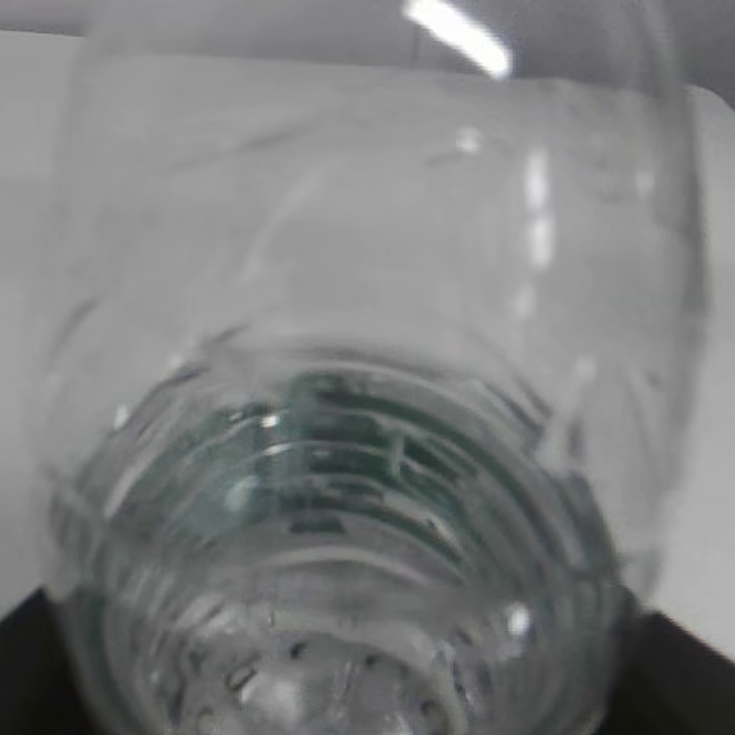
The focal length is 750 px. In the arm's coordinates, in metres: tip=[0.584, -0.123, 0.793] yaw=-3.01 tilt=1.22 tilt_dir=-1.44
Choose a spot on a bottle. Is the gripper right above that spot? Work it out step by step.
Bottle: at (371, 307)
Where the gripper would land: (317, 720)
Offset right in the picture: about 0.019 m
Offset up in the picture: about 0.155 m
Picture right, in the arm's axes = (cos(yaw), sin(yaw)) = (cos(-3.01), sin(-3.01)) = (-0.991, -0.131)
Picture up, in the arm's axes = (-sin(yaw), cos(yaw)) = (0.131, -0.991)
Move = offset right * picture right + offset up * picture up = 0.019 * (-0.991, -0.131) + 0.155 * (0.131, -0.991) = (0.001, -0.156) m
New position = tip + move = (0.584, -0.123) + (0.001, -0.156) = (0.585, -0.279) m
Length of the move = sqrt(0.001^2 + (-0.156)^2) = 0.156 m
Lined up (within 0.02 m)? 0.156 >= 0.02, so no
